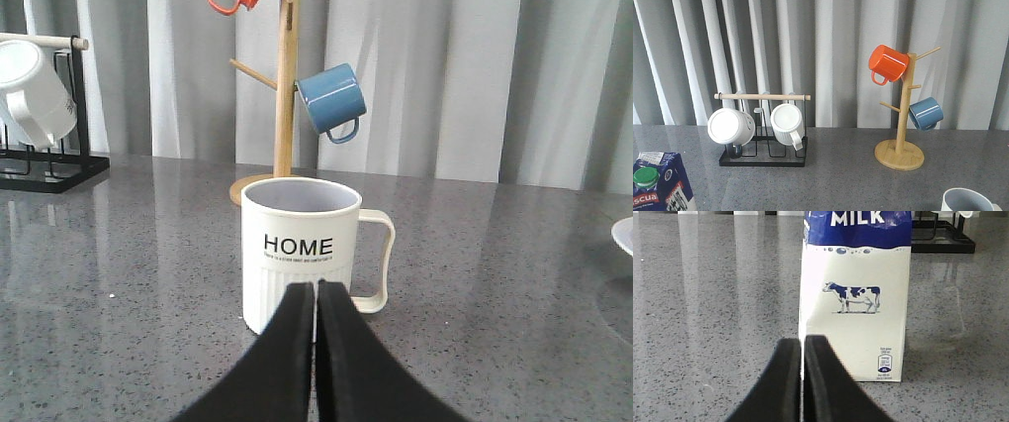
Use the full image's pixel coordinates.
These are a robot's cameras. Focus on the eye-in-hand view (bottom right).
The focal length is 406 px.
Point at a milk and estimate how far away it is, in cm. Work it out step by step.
Position in the image: (857, 238)
Edge pixels: (804, 234), (910, 238)
Apparent span = √((910 − 804)² + (238 − 234)²) = 106 px
Physical span ≈ 6.9 cm
Depth = focal length × physical span ÷ apparent span = 406 × 6.9 ÷ 106 = 26.4 cm
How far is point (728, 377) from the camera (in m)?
0.309
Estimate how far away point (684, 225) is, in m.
0.696
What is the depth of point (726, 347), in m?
0.348
